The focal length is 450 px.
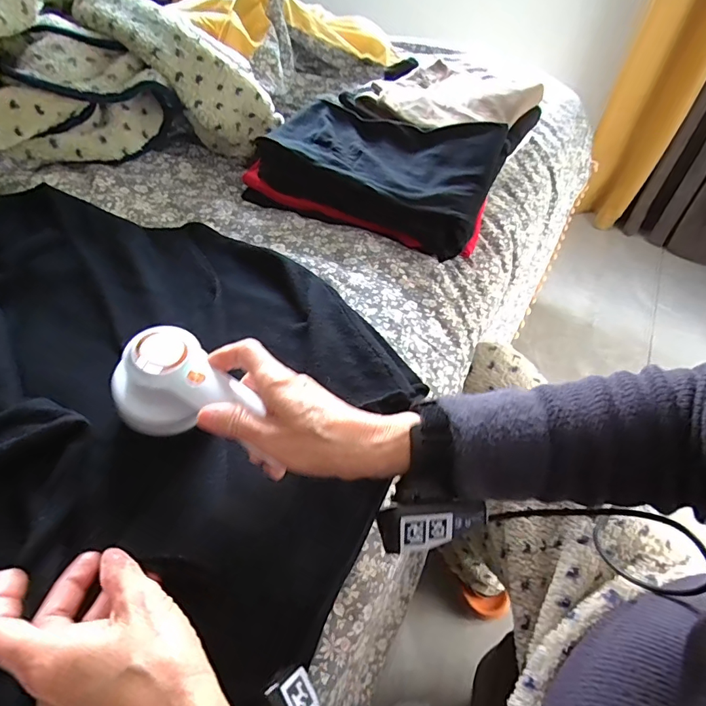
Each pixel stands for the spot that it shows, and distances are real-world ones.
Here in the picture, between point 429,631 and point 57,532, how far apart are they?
663 millimetres

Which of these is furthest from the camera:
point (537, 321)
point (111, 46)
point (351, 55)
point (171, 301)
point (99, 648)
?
point (537, 321)

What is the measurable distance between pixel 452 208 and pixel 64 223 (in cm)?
44.7

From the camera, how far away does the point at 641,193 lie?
153.9 cm

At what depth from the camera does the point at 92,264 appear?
0.490 metres

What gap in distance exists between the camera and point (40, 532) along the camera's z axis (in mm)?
302

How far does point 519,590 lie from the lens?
444 millimetres

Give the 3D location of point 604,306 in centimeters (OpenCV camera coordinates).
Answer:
(72.5, -13.3, 131.0)

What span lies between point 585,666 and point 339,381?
0.957 ft

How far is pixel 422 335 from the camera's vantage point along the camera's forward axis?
49.4 centimetres

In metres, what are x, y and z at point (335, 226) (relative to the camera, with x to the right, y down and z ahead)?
(-0.023, -0.165, 0.591)

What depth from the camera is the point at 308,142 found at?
1.954ft

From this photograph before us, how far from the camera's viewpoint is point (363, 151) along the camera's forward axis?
606mm

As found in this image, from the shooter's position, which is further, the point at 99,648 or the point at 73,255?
the point at 73,255

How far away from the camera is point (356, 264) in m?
0.537

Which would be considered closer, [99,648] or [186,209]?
[99,648]

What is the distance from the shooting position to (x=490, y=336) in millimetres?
754

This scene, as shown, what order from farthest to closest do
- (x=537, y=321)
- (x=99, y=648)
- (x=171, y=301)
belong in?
1. (x=537, y=321)
2. (x=171, y=301)
3. (x=99, y=648)

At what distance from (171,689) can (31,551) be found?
148mm

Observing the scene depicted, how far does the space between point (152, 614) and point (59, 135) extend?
60.0 cm

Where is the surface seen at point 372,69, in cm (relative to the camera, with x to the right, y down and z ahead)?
(4.1, -58.7, 94.0)

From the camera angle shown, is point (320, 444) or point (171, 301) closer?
point (320, 444)

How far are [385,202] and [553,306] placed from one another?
2.960 feet
